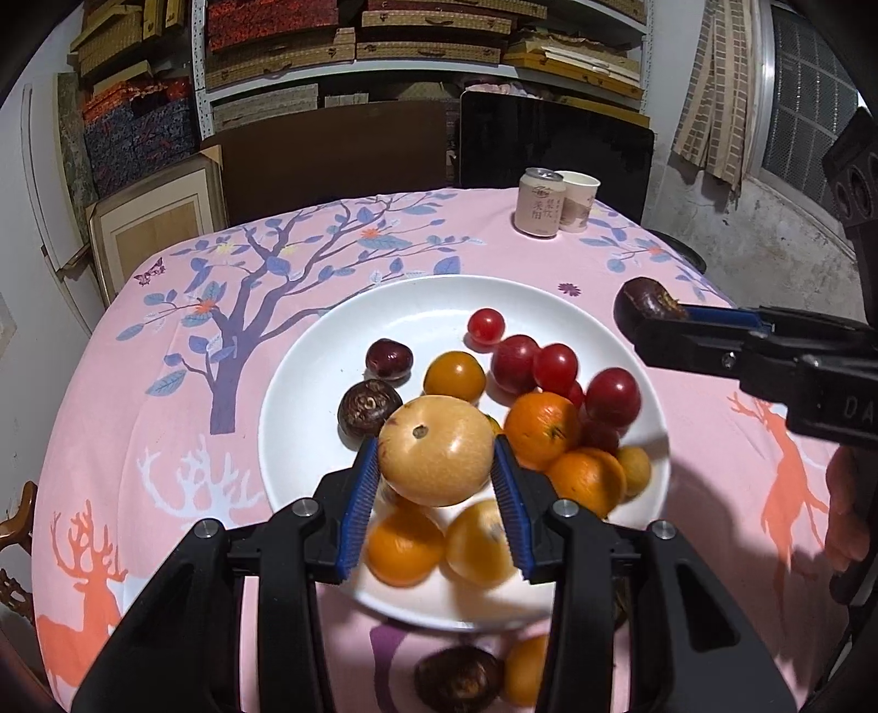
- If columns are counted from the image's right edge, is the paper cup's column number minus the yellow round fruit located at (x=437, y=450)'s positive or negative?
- Negative
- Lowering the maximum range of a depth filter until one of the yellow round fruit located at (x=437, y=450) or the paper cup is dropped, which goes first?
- The paper cup
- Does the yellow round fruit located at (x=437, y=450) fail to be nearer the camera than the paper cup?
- No
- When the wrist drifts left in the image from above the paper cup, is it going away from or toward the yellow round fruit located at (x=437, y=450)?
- Toward
